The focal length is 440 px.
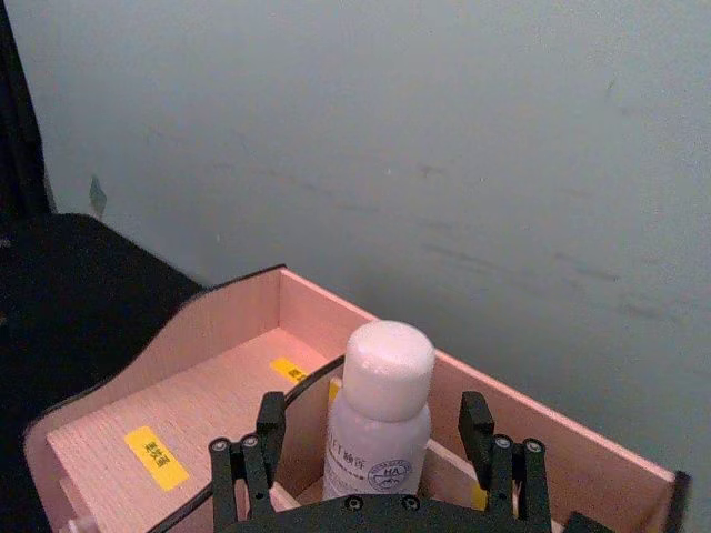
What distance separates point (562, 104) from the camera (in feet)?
0.85

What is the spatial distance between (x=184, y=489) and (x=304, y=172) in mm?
280

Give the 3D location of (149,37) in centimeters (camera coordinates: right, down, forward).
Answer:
(-23.7, -26.7, 50.4)

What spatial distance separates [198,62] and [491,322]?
15.62 inches

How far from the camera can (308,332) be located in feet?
1.12

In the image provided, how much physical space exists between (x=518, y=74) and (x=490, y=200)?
81mm

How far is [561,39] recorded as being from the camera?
0.816ft

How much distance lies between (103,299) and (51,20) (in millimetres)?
443

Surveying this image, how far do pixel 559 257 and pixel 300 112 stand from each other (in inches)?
9.83

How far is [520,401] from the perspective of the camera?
9.04 inches

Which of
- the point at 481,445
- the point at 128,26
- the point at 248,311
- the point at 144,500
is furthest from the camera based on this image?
the point at 128,26

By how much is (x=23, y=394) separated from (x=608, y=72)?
509 mm

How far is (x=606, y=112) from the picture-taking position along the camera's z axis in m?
0.25

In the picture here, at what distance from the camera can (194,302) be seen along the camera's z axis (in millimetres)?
295

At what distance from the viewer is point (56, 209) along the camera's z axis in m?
0.89

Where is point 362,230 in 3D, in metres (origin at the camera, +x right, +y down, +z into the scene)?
(0.009, -0.032, 0.388)

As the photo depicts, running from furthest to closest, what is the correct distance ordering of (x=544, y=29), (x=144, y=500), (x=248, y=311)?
(x=248, y=311), (x=544, y=29), (x=144, y=500)

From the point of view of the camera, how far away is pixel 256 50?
0.40 metres

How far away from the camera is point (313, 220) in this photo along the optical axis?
42.4cm

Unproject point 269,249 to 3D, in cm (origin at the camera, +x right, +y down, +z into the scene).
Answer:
(-9.1, -1.9, 48.0)

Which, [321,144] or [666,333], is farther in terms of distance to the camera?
[321,144]

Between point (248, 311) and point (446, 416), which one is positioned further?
point (248, 311)

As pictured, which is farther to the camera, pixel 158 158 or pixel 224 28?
pixel 158 158
